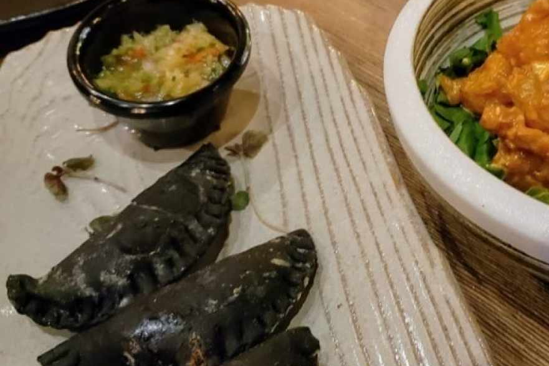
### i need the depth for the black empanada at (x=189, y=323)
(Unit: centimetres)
41.5 centimetres

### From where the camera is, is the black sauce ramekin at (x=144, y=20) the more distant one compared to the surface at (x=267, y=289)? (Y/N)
Y

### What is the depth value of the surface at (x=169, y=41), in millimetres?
494 millimetres

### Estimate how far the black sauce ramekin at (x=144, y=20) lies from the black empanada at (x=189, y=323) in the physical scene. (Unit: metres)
0.151 metres

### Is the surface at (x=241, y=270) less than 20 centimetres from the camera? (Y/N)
N

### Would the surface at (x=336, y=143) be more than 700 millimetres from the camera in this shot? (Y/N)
N

